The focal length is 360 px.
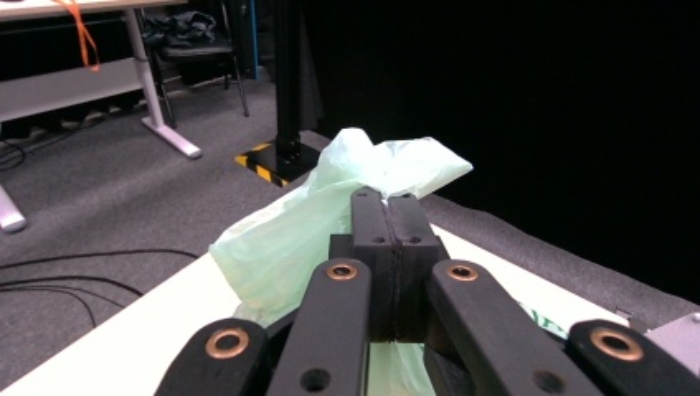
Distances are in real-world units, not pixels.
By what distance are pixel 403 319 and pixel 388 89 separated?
4.528 feet

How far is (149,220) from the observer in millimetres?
1450

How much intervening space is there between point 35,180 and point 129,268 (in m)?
0.764

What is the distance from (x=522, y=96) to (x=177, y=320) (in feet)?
3.674

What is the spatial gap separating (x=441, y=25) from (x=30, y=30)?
5.307ft

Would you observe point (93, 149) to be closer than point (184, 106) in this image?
Yes

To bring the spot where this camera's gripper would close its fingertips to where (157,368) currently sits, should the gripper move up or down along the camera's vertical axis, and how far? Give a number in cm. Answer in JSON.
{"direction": "down", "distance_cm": 18.0}

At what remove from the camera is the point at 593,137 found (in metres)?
1.073

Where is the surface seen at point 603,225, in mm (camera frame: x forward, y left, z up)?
(1197, -854, -91)

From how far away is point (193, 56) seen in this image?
189.8 centimetres

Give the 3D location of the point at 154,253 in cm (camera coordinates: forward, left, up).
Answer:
(131.7, 72.0, -20.4)

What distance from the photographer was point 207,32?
199.4cm

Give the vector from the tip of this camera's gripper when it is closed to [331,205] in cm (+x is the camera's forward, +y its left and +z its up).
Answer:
(2.7, 1.7, 0.5)

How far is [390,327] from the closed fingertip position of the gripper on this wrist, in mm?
36

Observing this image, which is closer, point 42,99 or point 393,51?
point 393,51

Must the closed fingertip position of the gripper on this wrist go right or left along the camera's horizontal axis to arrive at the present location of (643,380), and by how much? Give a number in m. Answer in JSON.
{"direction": "right", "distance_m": 0.031}

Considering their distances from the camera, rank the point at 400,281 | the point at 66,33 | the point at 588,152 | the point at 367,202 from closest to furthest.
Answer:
the point at 400,281 → the point at 367,202 → the point at 588,152 → the point at 66,33

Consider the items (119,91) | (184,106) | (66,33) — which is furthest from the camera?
(184,106)

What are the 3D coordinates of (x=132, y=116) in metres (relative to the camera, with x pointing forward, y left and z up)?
(2.091, 1.271, 0.481)

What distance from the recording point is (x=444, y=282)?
70 mm

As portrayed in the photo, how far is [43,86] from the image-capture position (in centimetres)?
154.7

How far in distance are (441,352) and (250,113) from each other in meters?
2.328

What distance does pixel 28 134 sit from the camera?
1794 millimetres

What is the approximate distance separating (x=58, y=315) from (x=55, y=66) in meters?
1.116

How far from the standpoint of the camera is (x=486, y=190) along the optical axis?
136.5cm

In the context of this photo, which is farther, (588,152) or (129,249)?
(129,249)

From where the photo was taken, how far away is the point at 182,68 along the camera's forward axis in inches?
92.19
